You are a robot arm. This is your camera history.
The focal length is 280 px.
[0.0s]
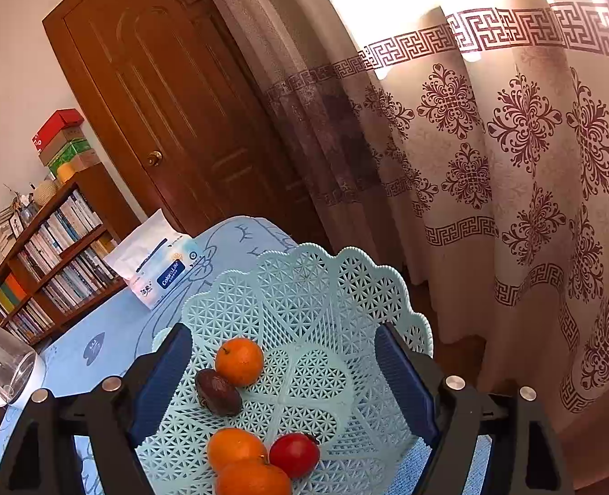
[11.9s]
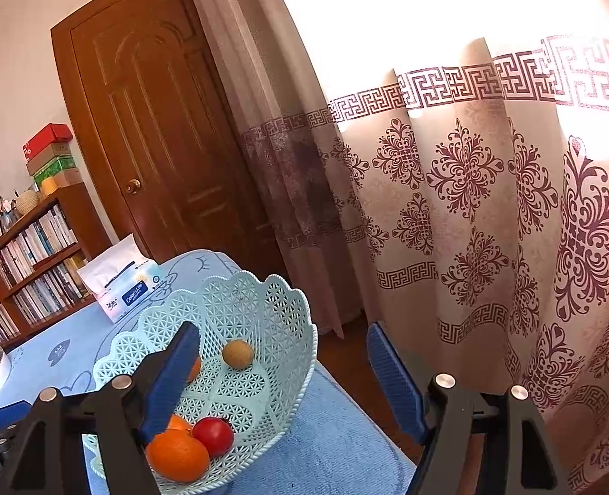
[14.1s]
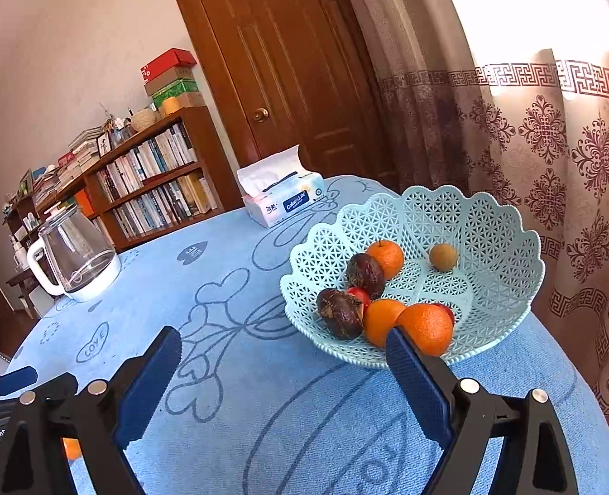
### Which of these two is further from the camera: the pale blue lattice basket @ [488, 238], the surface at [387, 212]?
surface at [387, 212]

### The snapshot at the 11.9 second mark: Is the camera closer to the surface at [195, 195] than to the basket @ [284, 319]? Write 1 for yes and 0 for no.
0

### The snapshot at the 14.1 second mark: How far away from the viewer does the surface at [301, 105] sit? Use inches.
48.0

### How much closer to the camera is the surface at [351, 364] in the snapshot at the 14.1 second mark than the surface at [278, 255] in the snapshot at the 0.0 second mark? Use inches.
1.4

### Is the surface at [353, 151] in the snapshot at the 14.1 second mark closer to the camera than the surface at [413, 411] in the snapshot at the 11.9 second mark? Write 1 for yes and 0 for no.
0

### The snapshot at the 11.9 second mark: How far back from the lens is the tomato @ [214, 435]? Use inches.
5.7

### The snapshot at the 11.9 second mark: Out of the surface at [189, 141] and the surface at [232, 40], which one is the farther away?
surface at [189, 141]

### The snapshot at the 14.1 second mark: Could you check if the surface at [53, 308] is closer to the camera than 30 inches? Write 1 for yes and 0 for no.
1

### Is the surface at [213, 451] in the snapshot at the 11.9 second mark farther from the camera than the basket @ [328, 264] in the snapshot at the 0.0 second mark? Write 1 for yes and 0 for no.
0

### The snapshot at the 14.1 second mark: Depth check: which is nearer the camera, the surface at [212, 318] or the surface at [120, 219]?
surface at [212, 318]

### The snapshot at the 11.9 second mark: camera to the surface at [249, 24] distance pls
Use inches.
26.6

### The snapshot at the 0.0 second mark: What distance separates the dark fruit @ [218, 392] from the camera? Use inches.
6.7

